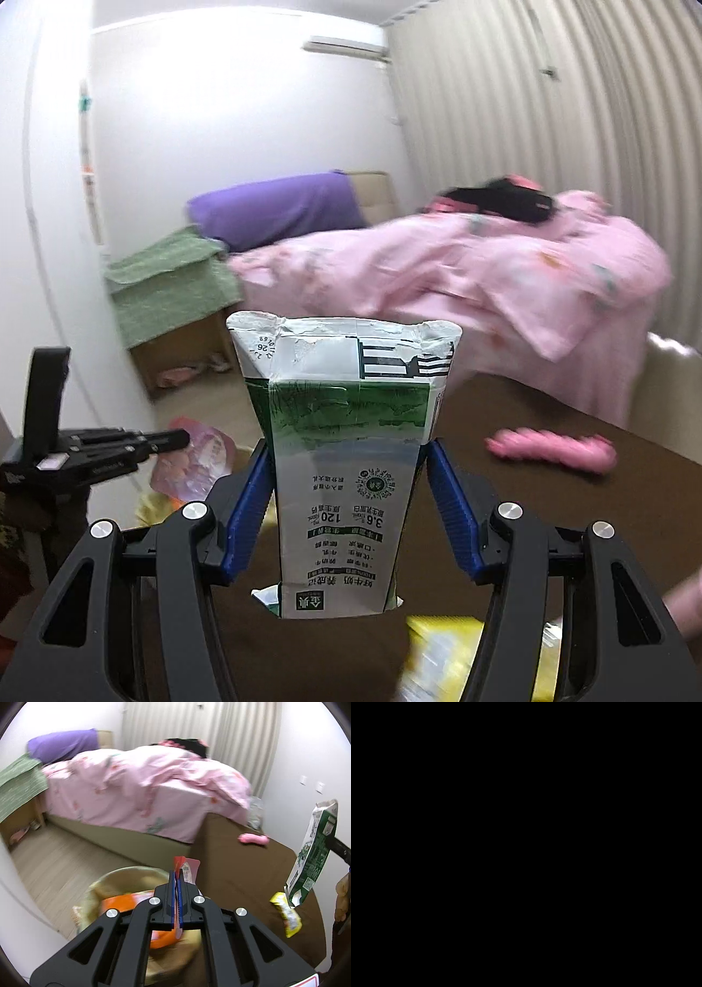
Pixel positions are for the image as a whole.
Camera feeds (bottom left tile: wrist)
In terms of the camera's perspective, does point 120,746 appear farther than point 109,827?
Yes

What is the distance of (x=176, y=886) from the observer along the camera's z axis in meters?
0.10

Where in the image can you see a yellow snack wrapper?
[287,912]

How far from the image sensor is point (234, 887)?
0.824ft

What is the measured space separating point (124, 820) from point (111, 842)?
0.24m

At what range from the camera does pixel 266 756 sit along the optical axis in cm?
147.2

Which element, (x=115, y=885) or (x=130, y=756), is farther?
(x=130, y=756)

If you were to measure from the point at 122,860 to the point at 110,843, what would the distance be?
5.61 inches

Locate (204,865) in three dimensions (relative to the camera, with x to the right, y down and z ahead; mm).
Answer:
(69, 52, 293)

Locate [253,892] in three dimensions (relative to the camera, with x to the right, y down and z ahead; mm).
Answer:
(178, 113, 249)

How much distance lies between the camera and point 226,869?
0.28m

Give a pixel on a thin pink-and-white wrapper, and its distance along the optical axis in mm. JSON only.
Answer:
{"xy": [190, 869], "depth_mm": 122}

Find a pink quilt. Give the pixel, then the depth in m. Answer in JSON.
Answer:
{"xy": [140, 785], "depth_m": 0.492}

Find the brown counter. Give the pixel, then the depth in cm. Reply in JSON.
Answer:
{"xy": [241, 864], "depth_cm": 31.1}

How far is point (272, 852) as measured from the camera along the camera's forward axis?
0.41 m

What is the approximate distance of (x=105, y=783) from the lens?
19.99 inches

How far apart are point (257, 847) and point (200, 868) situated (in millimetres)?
251

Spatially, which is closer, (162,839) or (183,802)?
(183,802)

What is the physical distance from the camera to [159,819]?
24.55 inches

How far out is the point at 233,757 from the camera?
1.69 metres

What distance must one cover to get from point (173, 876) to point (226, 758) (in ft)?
7.52

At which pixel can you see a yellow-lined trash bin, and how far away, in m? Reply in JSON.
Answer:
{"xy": [122, 877], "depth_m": 0.259}
